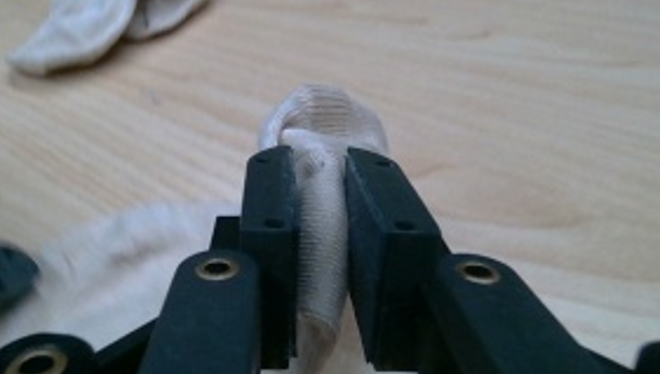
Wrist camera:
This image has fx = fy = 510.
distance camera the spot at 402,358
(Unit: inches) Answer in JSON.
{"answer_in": 3.2}
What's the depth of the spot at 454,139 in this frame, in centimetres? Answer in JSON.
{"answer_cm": 21.0}
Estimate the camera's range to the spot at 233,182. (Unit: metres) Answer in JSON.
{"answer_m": 0.201}
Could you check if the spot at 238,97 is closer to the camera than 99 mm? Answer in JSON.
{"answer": false}
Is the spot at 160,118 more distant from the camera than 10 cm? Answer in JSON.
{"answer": true}
